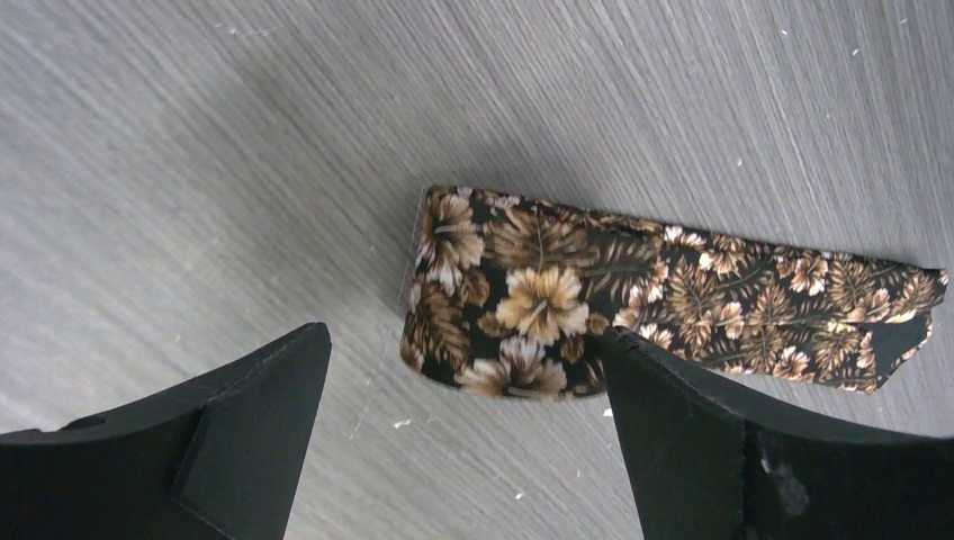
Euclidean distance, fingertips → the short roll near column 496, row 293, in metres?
0.017
